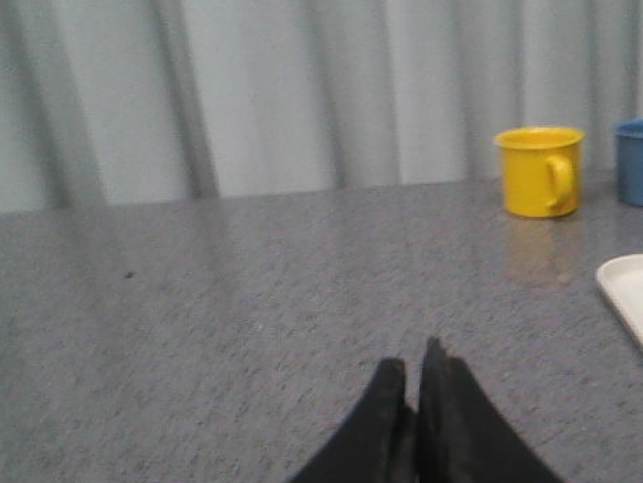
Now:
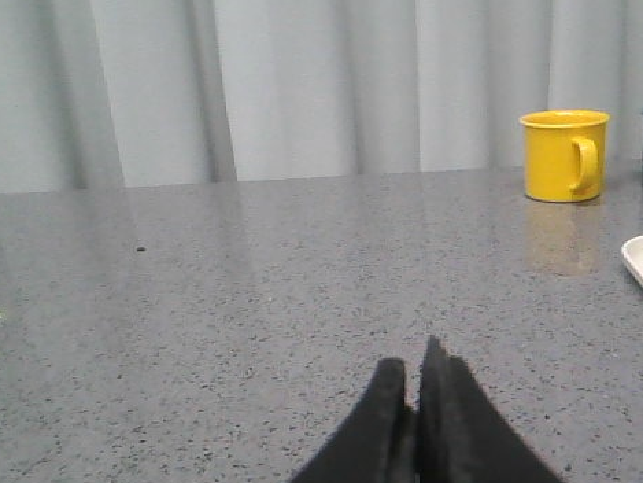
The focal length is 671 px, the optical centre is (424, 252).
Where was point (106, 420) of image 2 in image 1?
[107, 460]
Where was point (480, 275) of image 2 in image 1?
[464, 299]
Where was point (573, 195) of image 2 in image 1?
[551, 211]
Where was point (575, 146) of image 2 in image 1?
[550, 165]
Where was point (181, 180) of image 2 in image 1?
[164, 196]
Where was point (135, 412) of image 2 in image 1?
[134, 451]
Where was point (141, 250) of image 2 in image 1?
[130, 276]
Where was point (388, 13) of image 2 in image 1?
[367, 29]
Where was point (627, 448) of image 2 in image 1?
[606, 481]
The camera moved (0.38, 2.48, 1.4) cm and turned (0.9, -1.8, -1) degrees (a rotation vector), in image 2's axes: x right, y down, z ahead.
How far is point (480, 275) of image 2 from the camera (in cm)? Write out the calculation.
In image 1: (464, 299)
Lens distortion: small
Corrected for the turn = (464, 299) rotated by (-0.9, 1.8, 1) degrees = (484, 311)
Disparity in y = 311 - 275 = 36 px
Pixels from centre = 311 - 252 = 59 px
Depth = (focal length * move down - pixels from centre * move ahead) / disparity = (671 * 2.48 - 59 * 1.4) / 36 = (1664.08 - 82.6) / 36 = 1581.48 / 36 = 43.9 cm
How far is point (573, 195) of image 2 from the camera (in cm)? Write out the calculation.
In image 1: (551, 211)
Lens distortion: small
Corrected for the turn = (551, 211) rotated by (-0.9, 1.8, 1) degrees = (573, 224)
Disparity in y = 224 - 195 = 29 px
Pixels from centre = 224 - 252 = -28 px
Depth = (focal length * move down - pixels from centre * move ahead) / disparity = (671 * 2.48 - (-28) * 1.4) / 29 = (1664.08 - (-39.2)) / 29 = 1703.28 / 29 = 58.7 cm
